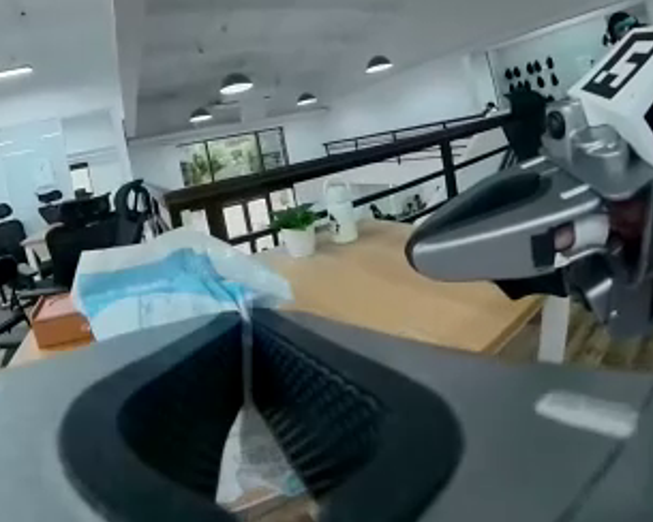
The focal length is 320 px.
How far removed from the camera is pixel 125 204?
1.065 m

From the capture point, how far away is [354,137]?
24.128 feet

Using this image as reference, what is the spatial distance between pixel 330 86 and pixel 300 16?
2.400 metres

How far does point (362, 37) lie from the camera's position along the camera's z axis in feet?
20.463

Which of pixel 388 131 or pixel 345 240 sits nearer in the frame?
pixel 345 240

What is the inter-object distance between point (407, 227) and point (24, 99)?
19.672 ft

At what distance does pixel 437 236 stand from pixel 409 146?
163.2cm

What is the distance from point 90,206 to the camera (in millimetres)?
1488

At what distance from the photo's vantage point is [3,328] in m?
1.328

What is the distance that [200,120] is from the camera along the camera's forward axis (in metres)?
5.967

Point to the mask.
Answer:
[163, 283]

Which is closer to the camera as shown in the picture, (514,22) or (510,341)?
(510,341)

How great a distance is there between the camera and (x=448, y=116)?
6.387 meters

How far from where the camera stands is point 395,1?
510.6cm

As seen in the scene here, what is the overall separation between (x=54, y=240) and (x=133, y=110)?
11.987 ft

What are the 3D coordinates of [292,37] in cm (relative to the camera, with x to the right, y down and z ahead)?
(-49.6, -447.2, 550.0)

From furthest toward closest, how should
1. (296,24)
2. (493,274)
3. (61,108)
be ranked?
(296,24) → (61,108) → (493,274)

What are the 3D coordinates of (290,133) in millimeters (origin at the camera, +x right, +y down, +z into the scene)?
(-750, -2862, 6950)
